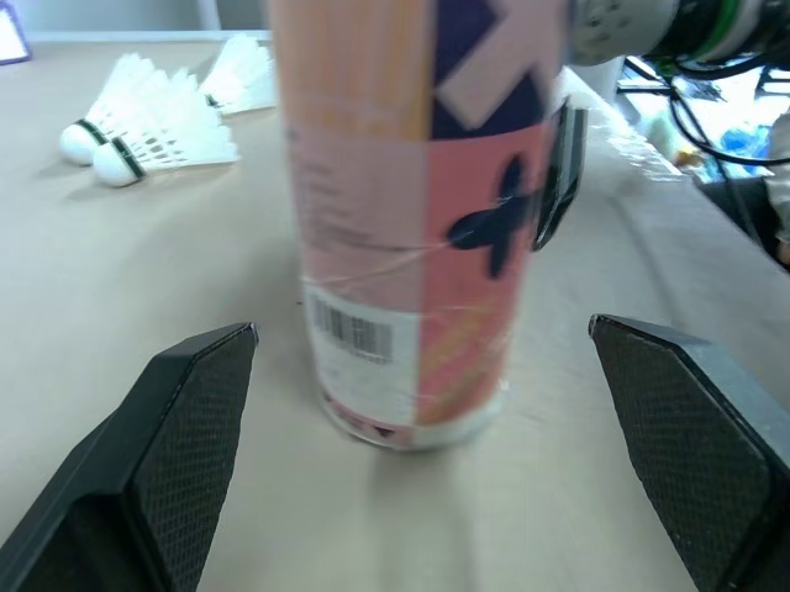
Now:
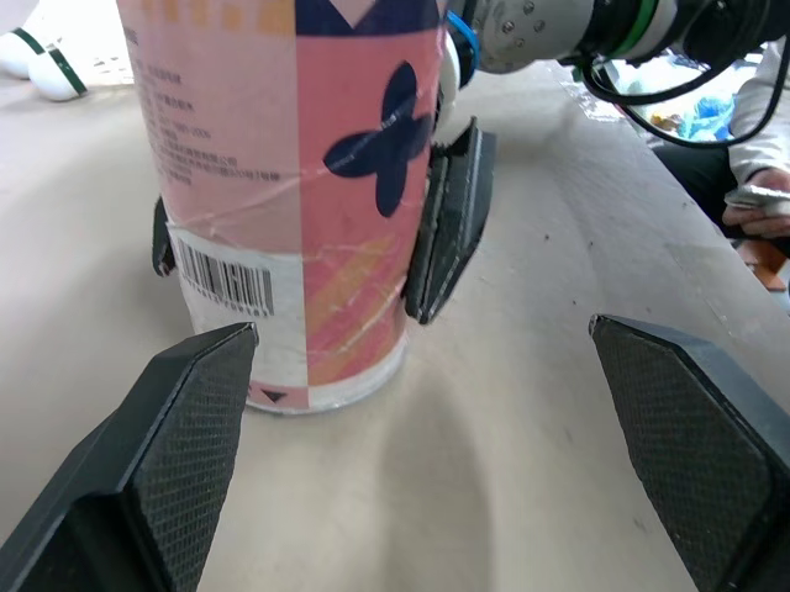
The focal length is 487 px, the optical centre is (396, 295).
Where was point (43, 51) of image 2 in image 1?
[106, 140]
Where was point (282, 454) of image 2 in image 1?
[386, 508]
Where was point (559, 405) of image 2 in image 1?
hidden
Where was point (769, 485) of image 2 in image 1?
on the gripper
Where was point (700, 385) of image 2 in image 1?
on the gripper
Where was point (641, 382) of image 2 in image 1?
on the gripper
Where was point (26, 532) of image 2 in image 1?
on the gripper
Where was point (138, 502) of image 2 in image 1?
on the gripper
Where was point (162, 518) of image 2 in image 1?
on the gripper
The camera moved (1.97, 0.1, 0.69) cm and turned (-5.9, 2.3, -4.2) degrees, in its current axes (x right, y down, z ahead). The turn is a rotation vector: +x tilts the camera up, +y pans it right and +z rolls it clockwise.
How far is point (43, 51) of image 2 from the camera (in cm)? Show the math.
Match in image 1: (106, 140)
Lens distortion: small
Without the rotation = (106, 140) rotated by (5.9, -2.3, 4.2) degrees = (81, 54)
Parallax in x = 81 - 43 = 38 px
Pixels from centre = 81 - 396 = -315 px
Depth = (focal length × move right - pixels from centre × move ahead) / parallax = (487 × 1.97 - (-315) × 0.69) / 38 = (959.39 - (-217.35)) / 38 = 1176.74 / 38 = 31.0 cm
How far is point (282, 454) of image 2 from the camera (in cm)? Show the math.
Match in image 1: (386, 508)
Lens distortion: small
Without the rotation = (386, 508) rotated by (5.9, -2.3, 4.2) degrees = (354, 449)
Parallax in x = 354 - 282 = 72 px
Pixels from centre = 354 - 396 = -42 px
Depth = (focal length × move right - pixels from centre × move ahead) / parallax = (487 × 1.97 - (-42) × 0.69) / 72 = (959.39 - (-28.98)) / 72 = 988.37 / 72 = 13.7 cm
